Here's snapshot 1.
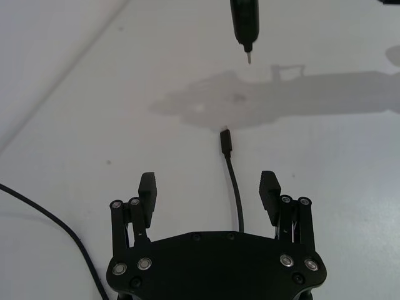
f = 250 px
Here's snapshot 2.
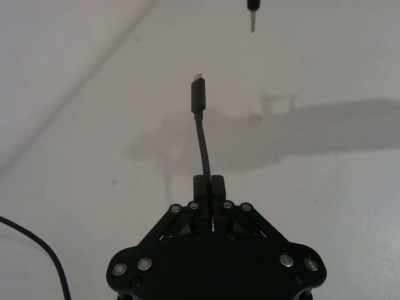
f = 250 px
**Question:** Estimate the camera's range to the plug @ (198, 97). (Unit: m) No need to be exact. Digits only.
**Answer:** 0.19

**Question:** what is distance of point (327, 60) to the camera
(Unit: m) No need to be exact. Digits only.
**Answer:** 0.32

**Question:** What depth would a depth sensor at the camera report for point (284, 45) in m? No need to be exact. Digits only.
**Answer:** 0.36

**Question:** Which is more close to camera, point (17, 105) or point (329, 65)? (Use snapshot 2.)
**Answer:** point (329, 65)

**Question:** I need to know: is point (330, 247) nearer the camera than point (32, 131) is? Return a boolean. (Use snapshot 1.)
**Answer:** true

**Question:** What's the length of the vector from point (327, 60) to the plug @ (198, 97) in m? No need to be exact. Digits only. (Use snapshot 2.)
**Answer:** 0.23

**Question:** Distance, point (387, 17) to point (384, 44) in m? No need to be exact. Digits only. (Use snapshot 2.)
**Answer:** 0.06

